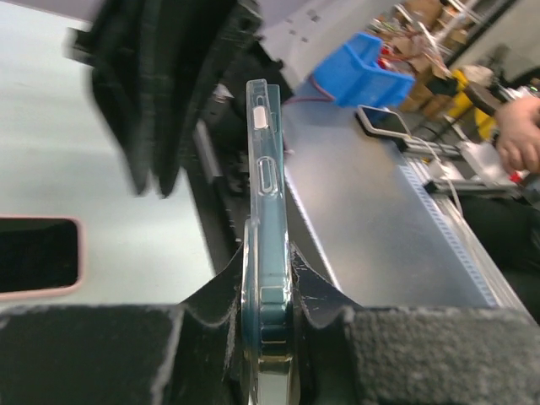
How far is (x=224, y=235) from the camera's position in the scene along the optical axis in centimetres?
40.4

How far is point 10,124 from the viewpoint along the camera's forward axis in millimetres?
354

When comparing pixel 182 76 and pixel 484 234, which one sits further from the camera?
pixel 484 234

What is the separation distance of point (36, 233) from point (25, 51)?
279 millimetres

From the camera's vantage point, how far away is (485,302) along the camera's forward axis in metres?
0.597

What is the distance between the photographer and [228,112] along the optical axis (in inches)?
17.90

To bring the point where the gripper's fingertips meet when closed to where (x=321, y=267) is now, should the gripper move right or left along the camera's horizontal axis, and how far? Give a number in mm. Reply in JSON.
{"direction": "right", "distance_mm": 67}

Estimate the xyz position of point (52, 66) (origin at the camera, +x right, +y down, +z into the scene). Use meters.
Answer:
(-0.290, -0.183, 0.430)

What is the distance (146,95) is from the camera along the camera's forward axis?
0.597 ft

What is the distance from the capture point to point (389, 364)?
0.031 meters

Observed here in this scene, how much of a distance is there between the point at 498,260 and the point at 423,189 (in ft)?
0.974

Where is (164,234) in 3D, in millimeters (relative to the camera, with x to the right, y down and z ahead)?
(-120, 33, 366)

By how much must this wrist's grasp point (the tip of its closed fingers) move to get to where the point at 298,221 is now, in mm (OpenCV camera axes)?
(38, 6, 325)

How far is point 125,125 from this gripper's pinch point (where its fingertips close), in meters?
0.119

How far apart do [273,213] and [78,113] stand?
406 millimetres

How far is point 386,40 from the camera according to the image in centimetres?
367.5

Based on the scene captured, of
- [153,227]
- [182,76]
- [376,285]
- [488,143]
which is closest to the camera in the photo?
[182,76]

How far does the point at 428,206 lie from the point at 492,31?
4.167 meters

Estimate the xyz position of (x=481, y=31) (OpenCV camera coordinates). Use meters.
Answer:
(2.319, -1.929, 3.632)

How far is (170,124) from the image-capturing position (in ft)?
0.655

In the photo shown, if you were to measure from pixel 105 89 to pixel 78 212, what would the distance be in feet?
0.607

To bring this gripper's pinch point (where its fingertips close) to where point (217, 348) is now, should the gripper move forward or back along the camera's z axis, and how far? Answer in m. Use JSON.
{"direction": "back", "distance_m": 0.102}

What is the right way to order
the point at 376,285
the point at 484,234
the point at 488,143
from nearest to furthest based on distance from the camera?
the point at 376,285 → the point at 484,234 → the point at 488,143

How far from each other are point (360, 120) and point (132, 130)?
0.656 m

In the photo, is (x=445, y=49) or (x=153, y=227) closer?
(x=153, y=227)

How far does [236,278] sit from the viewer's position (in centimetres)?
9.9
